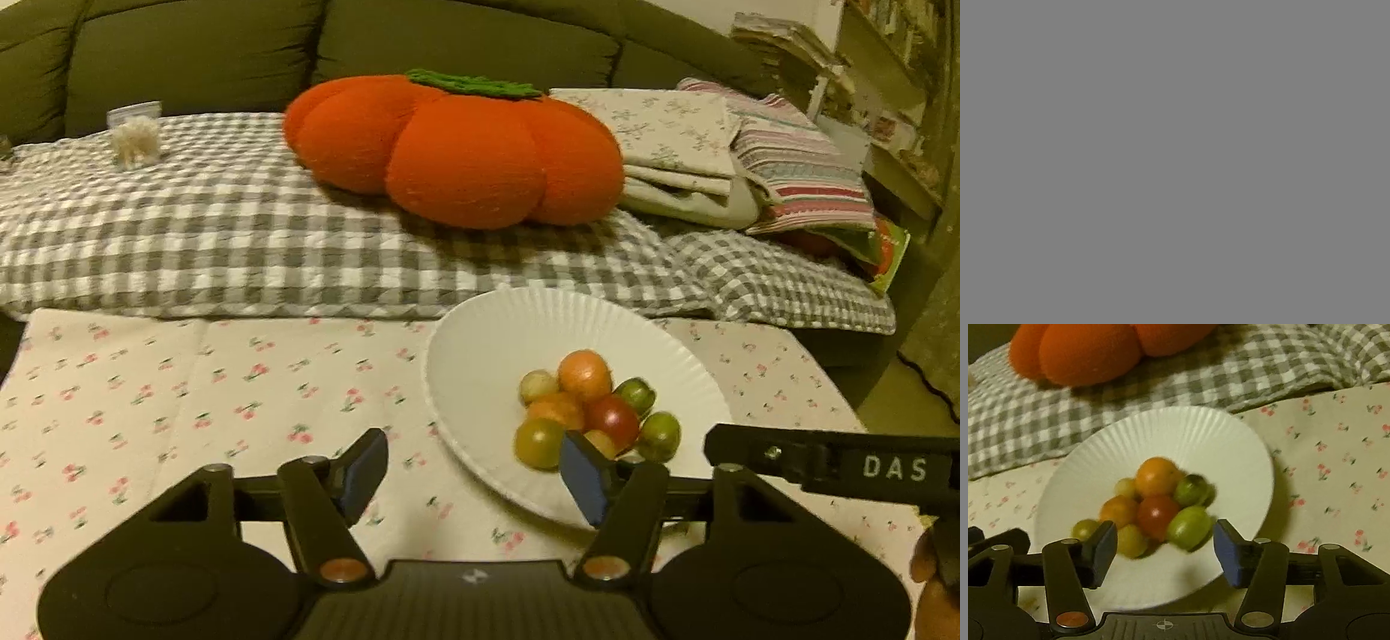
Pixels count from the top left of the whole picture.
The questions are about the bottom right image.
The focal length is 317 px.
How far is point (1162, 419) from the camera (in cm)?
32.5
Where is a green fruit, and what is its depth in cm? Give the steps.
Position in the image: (1190, 526)
Endpoints: (1175, 544), (1204, 509)
Apparent span = sqrt((1204 - 1175)**2 + (544 - 509)**2) = 45 px
Actual span ~ 3.3 cm
Depth = focal length * actual span / apparent span = 317 * 3.3 / 45 = 23.2 cm
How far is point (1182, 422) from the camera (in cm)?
31.3
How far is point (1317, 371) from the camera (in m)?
0.302
